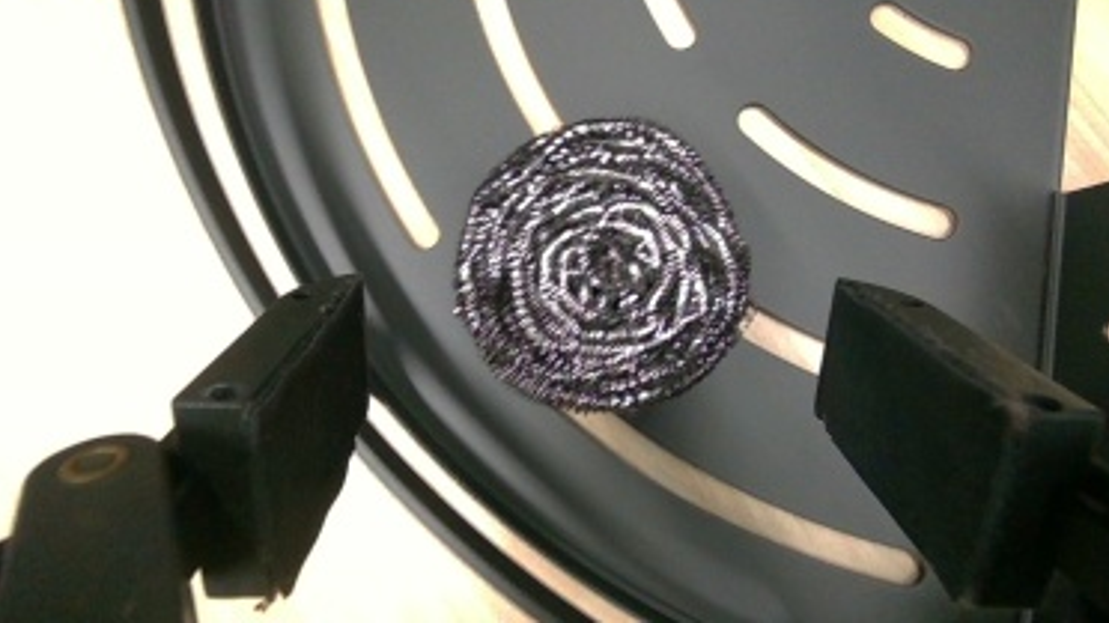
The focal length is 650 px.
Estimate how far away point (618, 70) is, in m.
0.162
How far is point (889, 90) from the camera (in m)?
0.156
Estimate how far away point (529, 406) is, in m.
0.160
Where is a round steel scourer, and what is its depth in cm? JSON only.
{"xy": [603, 260], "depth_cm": 12.1}
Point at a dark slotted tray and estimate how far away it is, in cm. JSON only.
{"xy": [949, 132], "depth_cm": 15.4}
